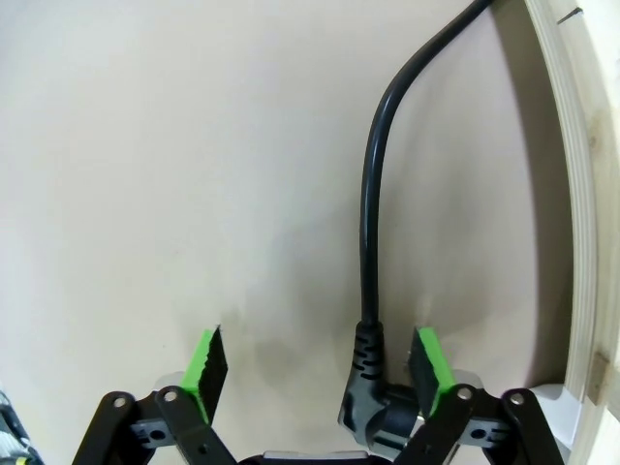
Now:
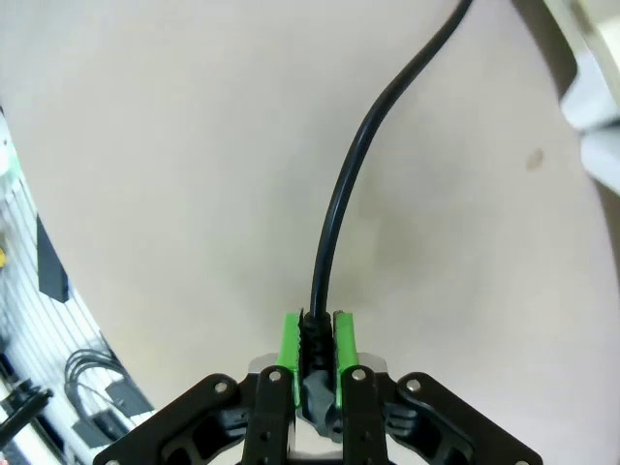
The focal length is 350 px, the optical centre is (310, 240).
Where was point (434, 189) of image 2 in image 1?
[335, 444]
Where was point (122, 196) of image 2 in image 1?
[31, 309]
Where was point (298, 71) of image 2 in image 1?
[221, 282]
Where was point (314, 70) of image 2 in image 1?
[240, 289]
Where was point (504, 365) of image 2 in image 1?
out of view
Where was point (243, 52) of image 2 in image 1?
[165, 228]
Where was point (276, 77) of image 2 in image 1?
[194, 277]
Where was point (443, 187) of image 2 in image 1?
[345, 445]
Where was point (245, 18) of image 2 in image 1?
[178, 180]
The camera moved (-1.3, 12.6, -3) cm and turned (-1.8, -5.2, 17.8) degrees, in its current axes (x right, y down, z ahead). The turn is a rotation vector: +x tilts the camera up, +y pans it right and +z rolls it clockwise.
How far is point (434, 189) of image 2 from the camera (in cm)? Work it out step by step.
Same point in image 1: (335, 444)
Lens distortion: too large to triangulate
Estimated depth ≈ 20.0 cm
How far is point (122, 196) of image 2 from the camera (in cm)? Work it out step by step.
Same point in image 1: (31, 309)
Lens distortion: too large to triangulate
Estimated depth ≈ 22.7 cm
